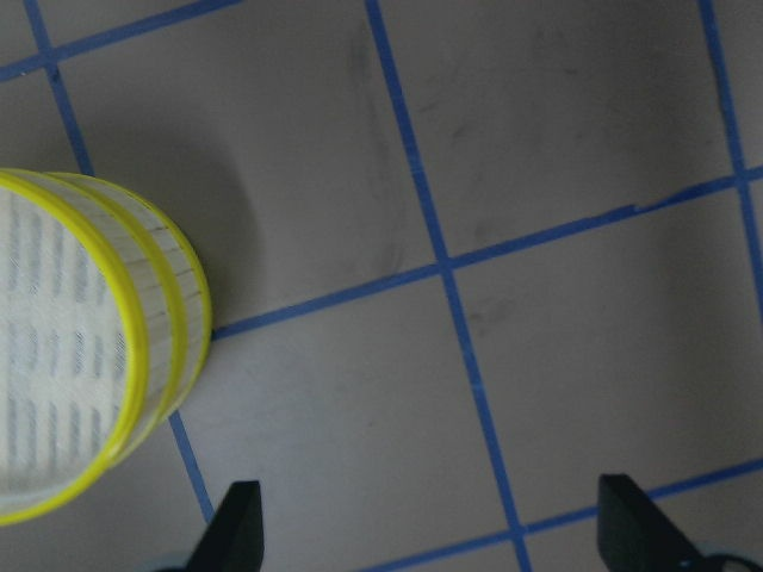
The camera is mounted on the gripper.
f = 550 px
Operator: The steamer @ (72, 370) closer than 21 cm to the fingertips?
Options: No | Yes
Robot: No
